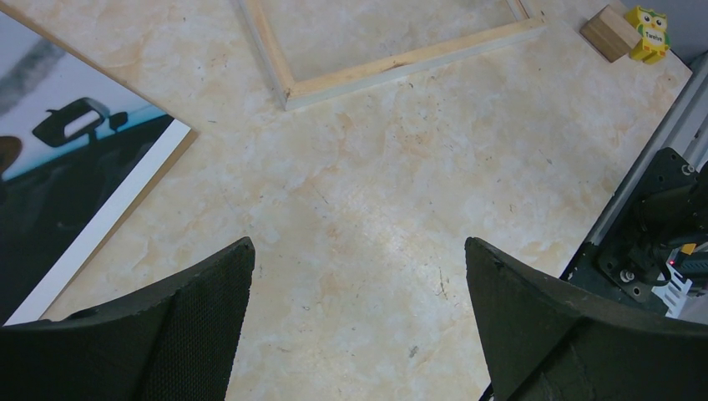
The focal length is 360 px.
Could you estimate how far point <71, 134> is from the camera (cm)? 30.1
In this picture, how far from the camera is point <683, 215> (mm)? 359
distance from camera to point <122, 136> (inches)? 12.2
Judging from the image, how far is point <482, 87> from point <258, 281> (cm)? 32.1
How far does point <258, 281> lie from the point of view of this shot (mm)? 314
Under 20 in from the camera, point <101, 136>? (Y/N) Y
